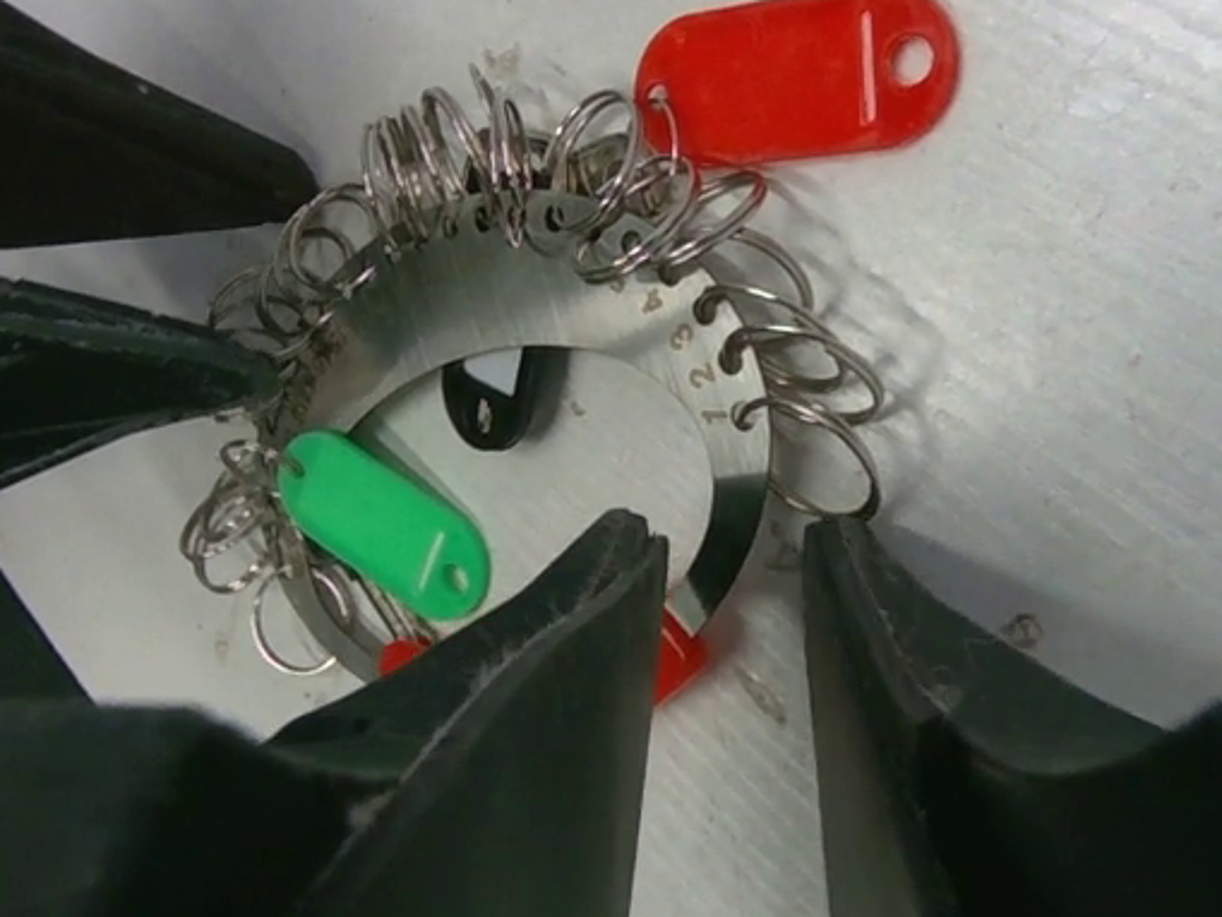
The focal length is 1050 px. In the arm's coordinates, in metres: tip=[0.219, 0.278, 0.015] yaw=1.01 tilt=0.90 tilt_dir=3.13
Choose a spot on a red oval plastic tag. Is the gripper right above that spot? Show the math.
Red oval plastic tag: pixel (812, 75)
Where the gripper would land: (753, 522)
Gap right in the image ≈ 0.008 m
Gap up in the image ≈ 0.064 m
Image right, in the arm's axes = (cos(yaw), sin(yaw)) = (cos(1.01), sin(1.01)) = (0.532, 0.847)
Image up, in the arm's axes = (-sin(yaw), cos(yaw)) = (-0.847, 0.532)
Move = gap right × image right + gap up × image up = 0.008 × (0.532, 0.847) + 0.064 × (-0.847, 0.532) = (-0.050, 0.041) m
Target = tip + move = (0.219, 0.278) + (-0.050, 0.041) = (0.169, 0.319) m
Length of the move = √((-0.050)² + 0.041²) = 0.065 m
Lined up (within 0.02 m)? 0.065 ≥ 0.02, so no
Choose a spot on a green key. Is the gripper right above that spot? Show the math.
Green key: pixel (366, 512)
Where the gripper would land: (753, 522)
Gap right in the image ≈ -0.083 m
Gap up in the image ≈ -0.009 m
Image right, in the arm's axes = (cos(yaw), sin(yaw)) = (cos(1.01), sin(1.01)) = (0.532, 0.847)
Image up, in the arm's axes = (-sin(yaw), cos(yaw)) = (-0.847, 0.532)
Move = gap right × image right + gap up × image up = -0.083 × (0.532, 0.847) + (-0.009) × (-0.847, 0.532) = (-0.037, -0.075) m
Target = tip + move = (0.219, 0.278) + (-0.037, -0.075) = (0.182, 0.203) m
Length of the move = √((-0.037)² + (-0.075)²) = 0.084 m
Lined up (within 0.02 m)? 0.084 ≥ 0.02, so no
